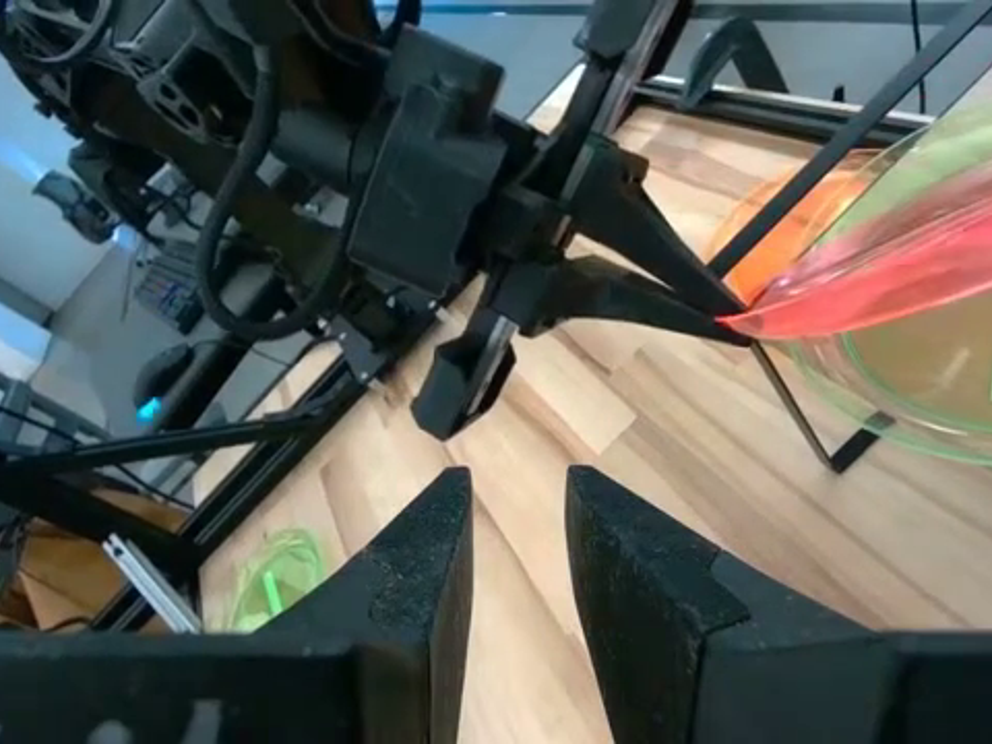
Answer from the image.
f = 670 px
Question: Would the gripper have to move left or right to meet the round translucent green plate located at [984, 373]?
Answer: right

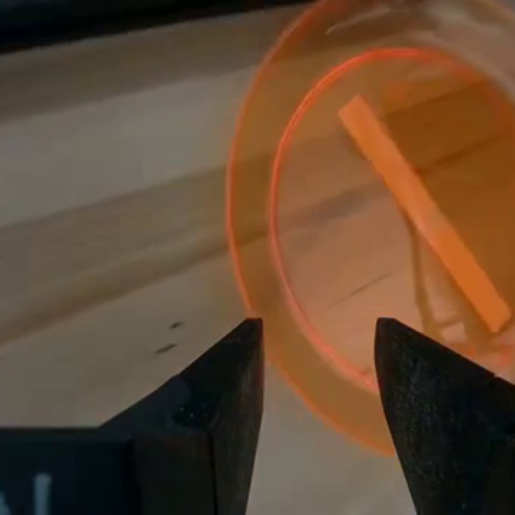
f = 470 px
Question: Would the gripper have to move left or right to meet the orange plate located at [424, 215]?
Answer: right

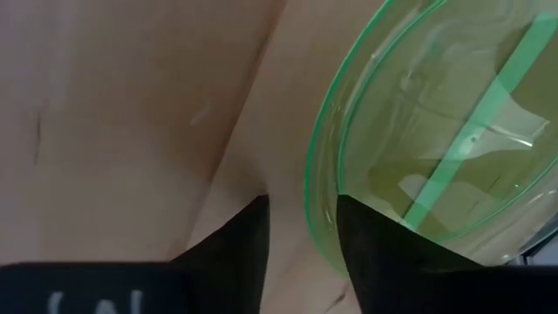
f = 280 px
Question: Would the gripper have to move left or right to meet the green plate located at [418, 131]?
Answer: right

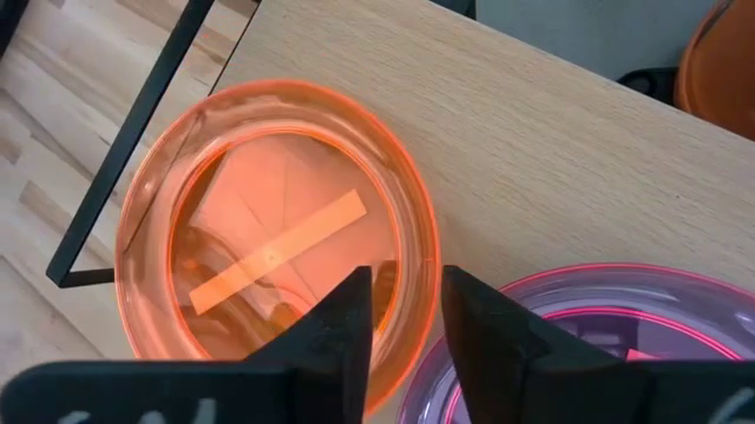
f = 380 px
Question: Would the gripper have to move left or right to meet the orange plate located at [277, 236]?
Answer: left

